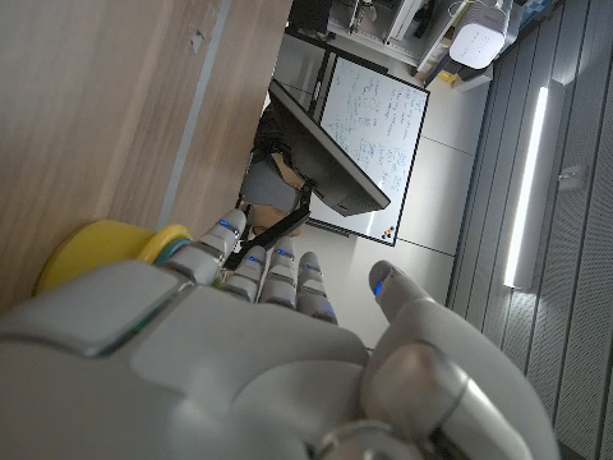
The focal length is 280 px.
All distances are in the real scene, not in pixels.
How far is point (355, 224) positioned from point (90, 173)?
1980 mm

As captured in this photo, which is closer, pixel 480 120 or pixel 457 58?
pixel 457 58

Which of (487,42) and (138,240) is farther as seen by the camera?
(487,42)

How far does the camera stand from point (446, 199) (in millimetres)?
2386

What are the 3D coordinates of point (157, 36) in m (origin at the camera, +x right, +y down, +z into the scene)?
(-0.093, -0.114, 0.195)

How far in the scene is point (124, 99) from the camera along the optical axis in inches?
7.08

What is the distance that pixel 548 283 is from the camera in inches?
57.18

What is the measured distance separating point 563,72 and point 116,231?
100.16 inches

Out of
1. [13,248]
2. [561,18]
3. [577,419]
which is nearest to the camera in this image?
[13,248]

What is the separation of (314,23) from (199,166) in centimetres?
78.0

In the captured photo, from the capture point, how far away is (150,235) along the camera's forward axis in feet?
0.58

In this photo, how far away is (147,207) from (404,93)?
2334mm

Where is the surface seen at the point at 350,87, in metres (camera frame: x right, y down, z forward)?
(0.346, -0.998, 2.146)

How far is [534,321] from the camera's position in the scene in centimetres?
147.6

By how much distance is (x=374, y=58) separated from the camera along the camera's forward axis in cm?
232.4

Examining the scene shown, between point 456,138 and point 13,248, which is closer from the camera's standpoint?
point 13,248

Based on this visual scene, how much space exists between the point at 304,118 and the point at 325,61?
1803mm

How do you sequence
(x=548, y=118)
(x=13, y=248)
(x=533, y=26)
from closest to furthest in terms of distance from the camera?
(x=13, y=248), (x=548, y=118), (x=533, y=26)

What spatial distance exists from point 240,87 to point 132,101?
223 millimetres

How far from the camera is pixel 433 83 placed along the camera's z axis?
245.7 centimetres

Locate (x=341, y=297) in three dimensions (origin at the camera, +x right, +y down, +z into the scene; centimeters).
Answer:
(28.9, 49.4, 221.9)

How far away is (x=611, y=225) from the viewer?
1207mm

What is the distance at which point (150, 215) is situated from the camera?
24.2cm
